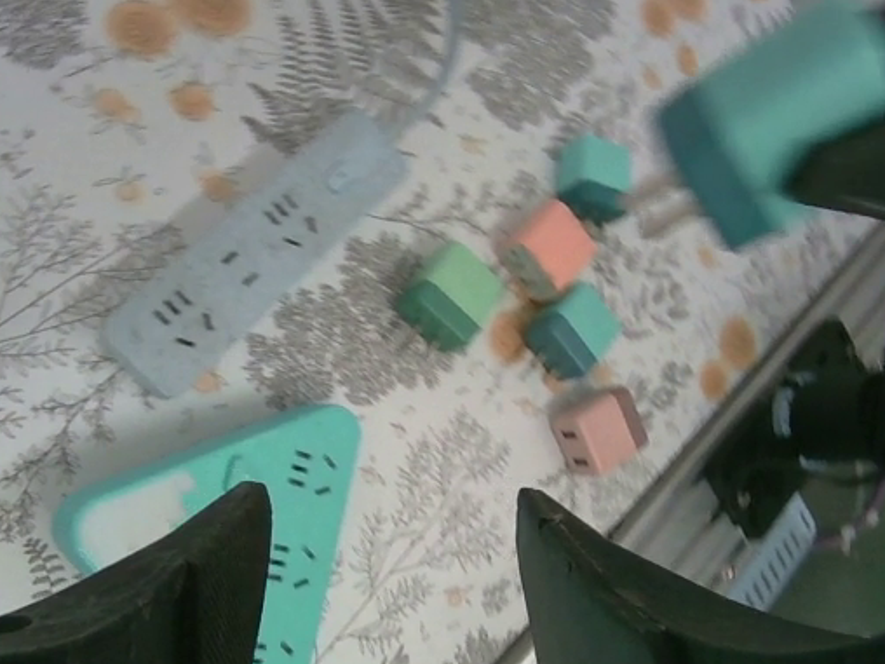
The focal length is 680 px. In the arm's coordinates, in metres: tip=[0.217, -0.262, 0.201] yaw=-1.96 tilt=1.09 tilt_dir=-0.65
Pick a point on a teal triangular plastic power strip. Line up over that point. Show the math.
Teal triangular plastic power strip: at (300, 453)
Where the gripper would land: (215, 508)
Offset right in the image ~ 0.030 m
Offset up in the image ~ 0.024 m
Image right, in the arm's axes = (cos(yaw), sin(yaw)) = (cos(-1.96), sin(-1.96)) = (-0.379, -0.925)
Image up, in the arm's axes = (-sin(yaw), cos(yaw)) = (0.925, -0.379)
Move = offset right * image right + offset up * image up = 0.030 * (-0.379, -0.925) + 0.024 * (0.925, -0.379) = (0.011, -0.037) m
Target = tip + move = (0.217, -0.262) + (0.011, -0.037) = (0.228, -0.299) m
Distance to move = sqrt(0.011**2 + (-0.037)**2) = 0.039 m
Lined up to begin with (within 0.02 m)? 0.039 >= 0.02, so no
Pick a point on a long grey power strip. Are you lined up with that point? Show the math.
Long grey power strip: at (169, 333)
Where the gripper would land: (215, 508)
Offset right in the image ~ -0.029 m
Offset up in the image ~ 0.073 m
Image right, in the arm's axes = (cos(yaw), sin(yaw)) = (cos(-1.96), sin(-1.96)) = (-0.379, -0.925)
Image up, in the arm's axes = (-sin(yaw), cos(yaw)) = (0.925, -0.379)
Move = offset right * image right + offset up * image up = -0.029 * (-0.379, -0.925) + 0.073 * (0.925, -0.379) = (0.079, -0.001) m
Target = tip + move = (0.217, -0.262) + (0.079, -0.001) = (0.296, -0.263) m
Distance to move = sqrt(0.079**2 + (-0.001)**2) = 0.079 m
Lined up (within 0.02 m)? 0.079 >= 0.02, so no
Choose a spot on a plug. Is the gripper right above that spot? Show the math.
Plug: at (831, 72)
Where the gripper would land: (215, 508)
Offset right in the image ~ 0.074 m
Offset up in the image ~ 0.088 m
Image right, in the arm's axes = (cos(yaw), sin(yaw)) = (cos(-1.96), sin(-1.96)) = (-0.379, -0.925)
Image up, in the arm's axes = (-sin(yaw), cos(yaw)) = (0.925, -0.379)
Move = offset right * image right + offset up * image up = 0.074 * (-0.379, -0.925) + 0.088 * (0.925, -0.379) = (0.053, -0.102) m
Target = tip + move = (0.217, -0.262) + (0.053, -0.102) = (0.270, -0.364) m
Distance to move = sqrt(0.053**2 + (-0.102)**2) = 0.115 m
Lined up (within 0.02 m)? 0.115 >= 0.02, so no
